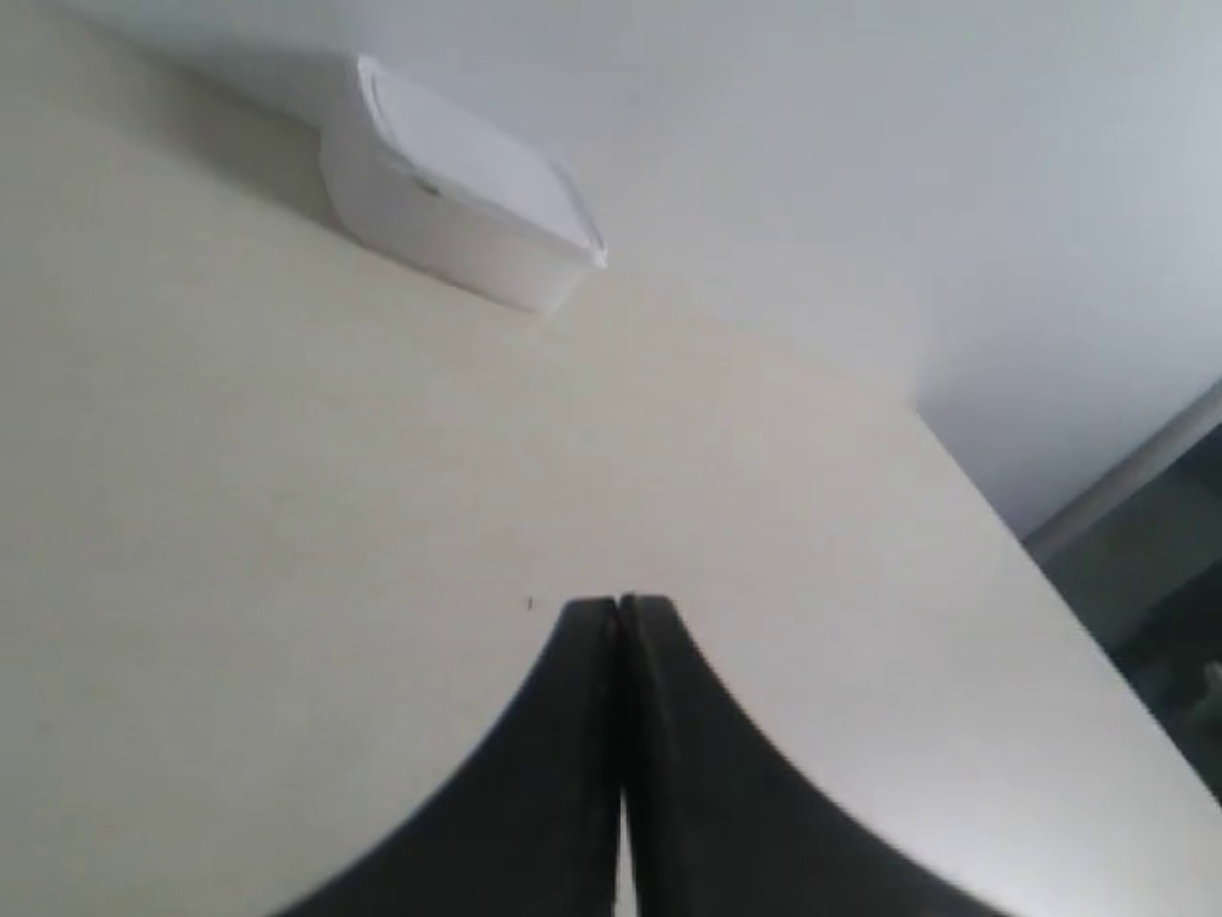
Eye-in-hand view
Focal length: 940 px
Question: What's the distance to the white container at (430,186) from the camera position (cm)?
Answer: 55.7cm

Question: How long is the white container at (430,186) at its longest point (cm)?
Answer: 19.6cm

